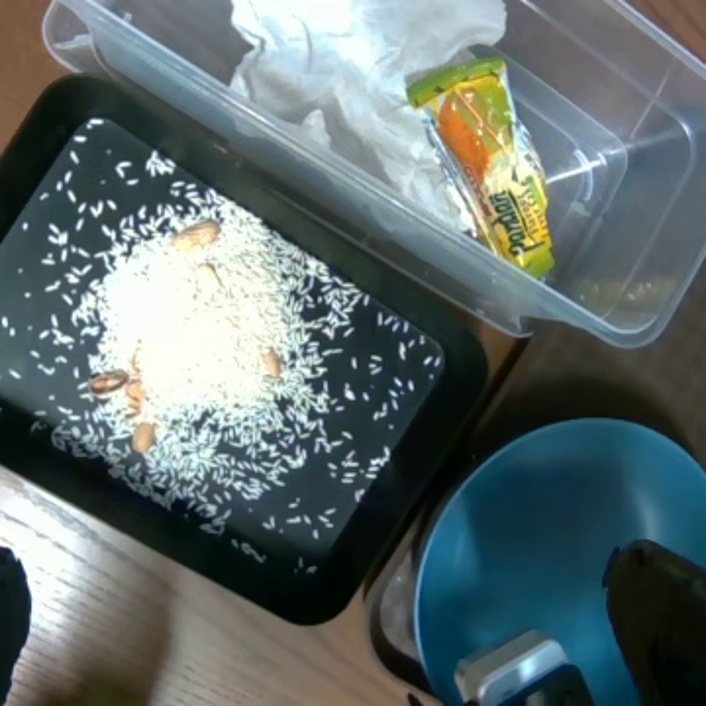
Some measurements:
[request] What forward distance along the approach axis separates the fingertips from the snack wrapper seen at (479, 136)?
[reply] 28.6 cm
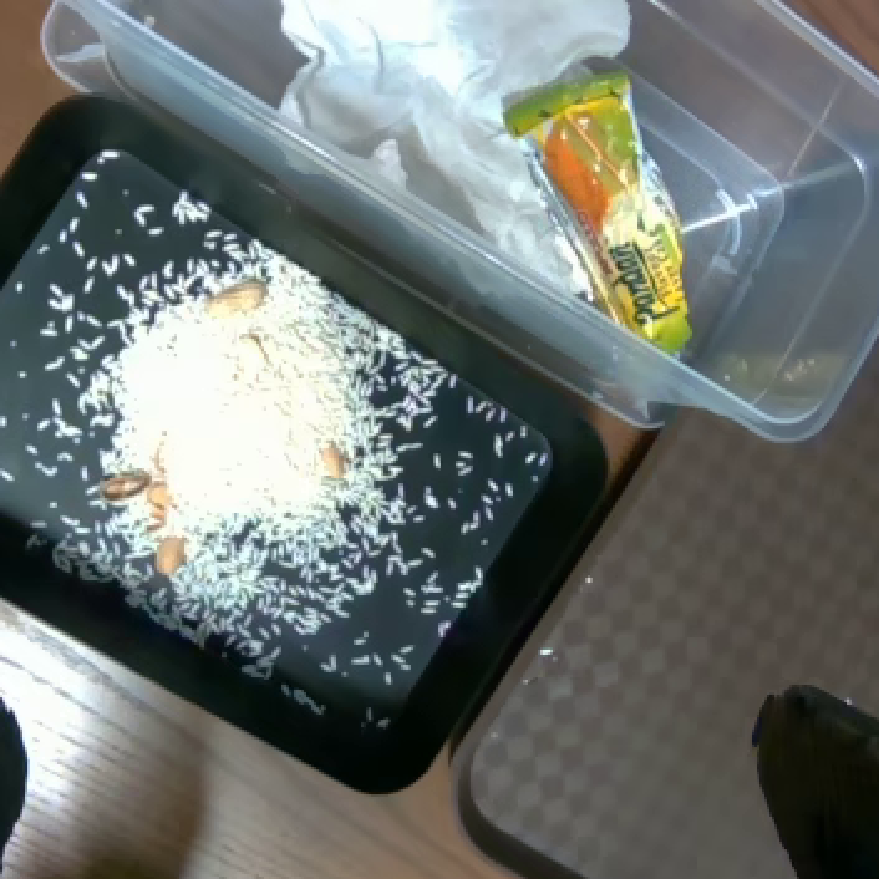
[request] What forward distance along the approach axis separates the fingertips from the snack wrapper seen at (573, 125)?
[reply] 28.3 cm
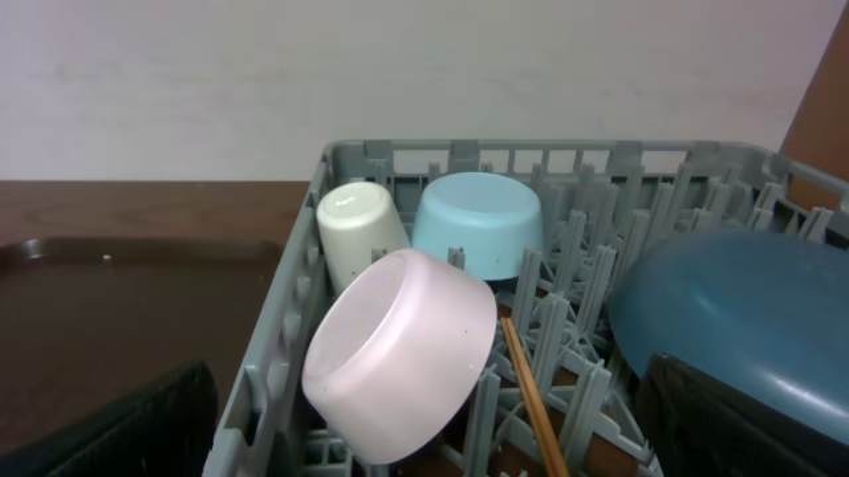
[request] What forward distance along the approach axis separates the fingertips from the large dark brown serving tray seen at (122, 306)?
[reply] 23.7 cm
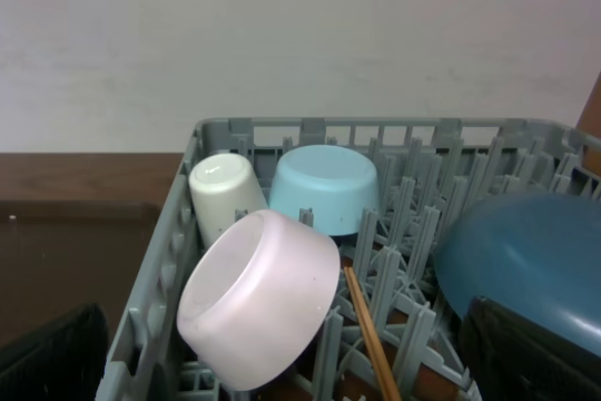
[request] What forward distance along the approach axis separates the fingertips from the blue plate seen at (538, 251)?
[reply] 11.8 cm
